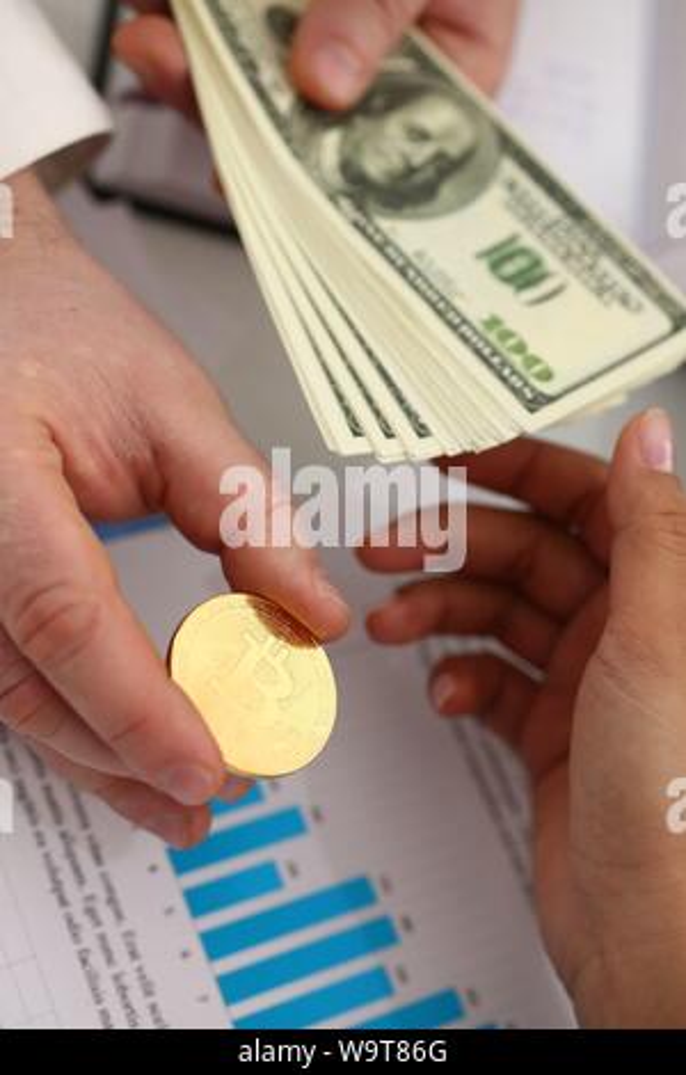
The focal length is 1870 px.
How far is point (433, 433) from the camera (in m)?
0.43
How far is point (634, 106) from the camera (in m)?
0.54
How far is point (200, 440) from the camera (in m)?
0.39
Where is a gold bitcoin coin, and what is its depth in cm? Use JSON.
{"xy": [257, 685], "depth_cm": 38.2}
